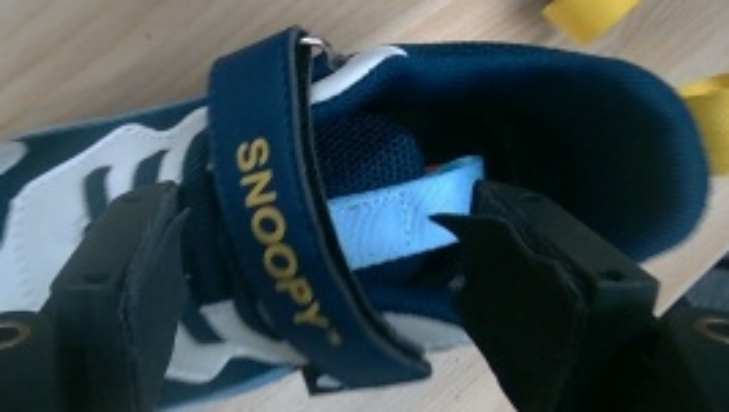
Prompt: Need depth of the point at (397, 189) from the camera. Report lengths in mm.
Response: about 147 mm

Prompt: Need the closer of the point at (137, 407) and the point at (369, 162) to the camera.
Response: the point at (137, 407)

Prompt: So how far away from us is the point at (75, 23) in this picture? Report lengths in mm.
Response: about 185 mm

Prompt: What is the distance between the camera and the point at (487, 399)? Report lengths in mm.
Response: about 236 mm

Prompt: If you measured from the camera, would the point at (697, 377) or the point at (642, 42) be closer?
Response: the point at (697, 377)

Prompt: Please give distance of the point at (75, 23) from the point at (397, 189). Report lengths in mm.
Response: about 122 mm

